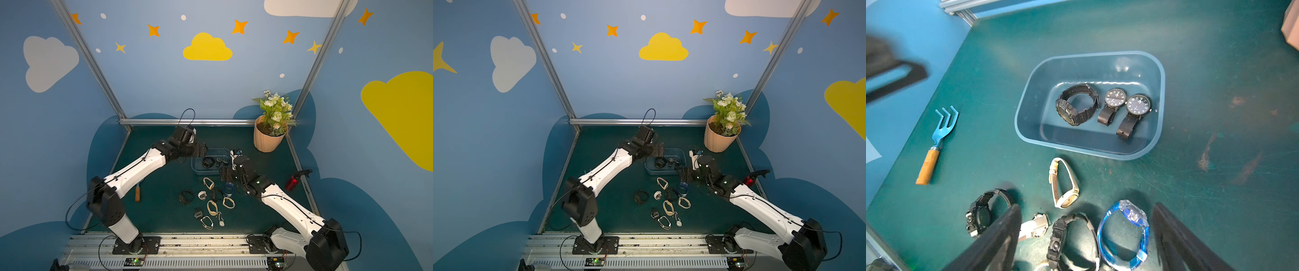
Input: Which way is the white watch located at [1062, 183] from the gripper, left or right?
Output: left
Input: Forward distance along the gripper's axis, fingertips to the white watch located at [1062, 183]? Give it in m.
Output: ~0.148 meters
